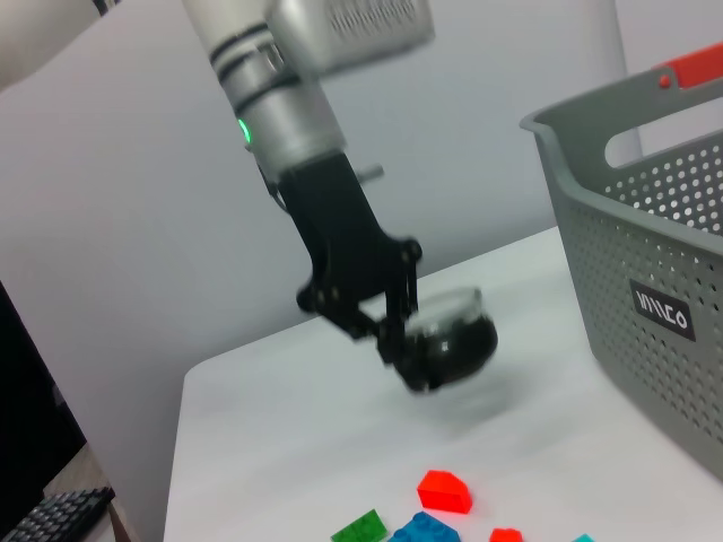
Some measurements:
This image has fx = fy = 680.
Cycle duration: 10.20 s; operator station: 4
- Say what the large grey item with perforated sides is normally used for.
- Storing or carrying things, such as laundry
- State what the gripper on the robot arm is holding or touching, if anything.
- It seems to be holding a dark, rounded, bowl-like object with a clear or pale rim.
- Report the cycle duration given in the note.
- The cycle duration is 10.20 s.
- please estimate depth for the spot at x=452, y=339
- 0.44 meters
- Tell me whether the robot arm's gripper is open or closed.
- The gripper appears to be closed on something.
